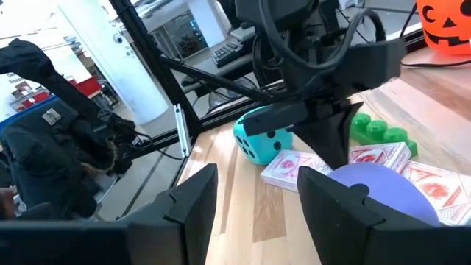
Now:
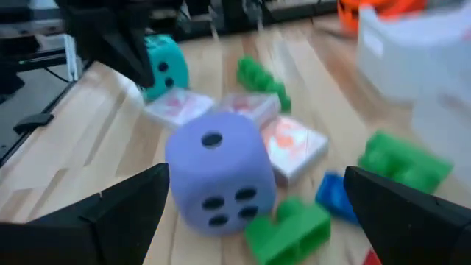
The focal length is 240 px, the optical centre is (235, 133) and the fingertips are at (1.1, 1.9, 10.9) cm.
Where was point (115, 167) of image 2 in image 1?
[250, 233]
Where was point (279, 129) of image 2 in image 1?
[419, 177]
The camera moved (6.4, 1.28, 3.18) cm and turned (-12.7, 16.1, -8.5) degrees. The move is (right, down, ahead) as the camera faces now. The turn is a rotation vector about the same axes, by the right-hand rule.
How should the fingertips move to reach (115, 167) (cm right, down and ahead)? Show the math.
Same point in image 1: (250, 233)
Lens distortion: small
Without the rotation = (250, 233) rotated by (12.7, -16.1, 8.5) degrees = (172, 173)
Shift in x = 172 - 115 = 57 px
Pixels from centre = 172 - 235 = -63 px
Depth = (focal length · move right - pixels from centre · move ahead) / shift = (240 · 6.4 - (-63) · 3.18) / 57 = (1536 - (-200.34)) / 57 = 1736.34 / 57 = 30.5 cm
Right of the camera ≈ -15.4 cm
Down from the camera ≈ 4.3 cm
From the fingertips = (right, down, depth) - fingertips = (-15.4, 4.3, 30.5) - (1.1, 1.9, 10.9) = (-16.5, 2.4, 19.6) cm
Is that point where the fingertips would close? no
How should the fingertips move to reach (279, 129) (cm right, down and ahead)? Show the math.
Same point in image 1: (419, 177)
Lens distortion: small
Without the rotation = (419, 177) rotated by (12.7, -16.1, 8.5) degrees = (323, 139)
Shift in x = 323 - 279 = 44 px
Pixels from centre = 323 - 235 = 88 px
Depth = (focal length · move right - pixels from centre · move ahead) / shift = (240 · 6.4 - 88 · 3.18) / 44 = (1536 - 279.84) / 44 = 1256.16 / 44 = 28.5 cm
Right of the camera = (x - centre x) · depth / focal length = (279 - 235) · 28.5 / 240 = 5.2 cm
Down from the camera = (y - centre y) · depth / focal length = (129 - 133) · 28.5 / 240 = -0.5 cm
From the fingertips = (right, down, depth) - fingertips = (5.2, -0.5, 28.5) - (1.1, 1.9, 10.9) = (4.1, -2.4, 17.6) cm
Is that point where the fingertips would close? no
